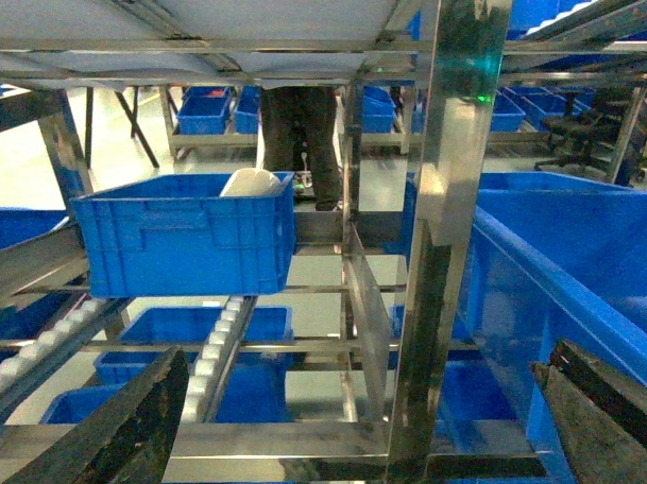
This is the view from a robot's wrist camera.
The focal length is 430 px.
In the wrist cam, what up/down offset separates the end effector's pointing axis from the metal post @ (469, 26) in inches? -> 2.5 up
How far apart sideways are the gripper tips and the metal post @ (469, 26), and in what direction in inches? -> 2.4 to the right
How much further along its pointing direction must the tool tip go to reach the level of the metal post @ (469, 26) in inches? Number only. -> 6.9
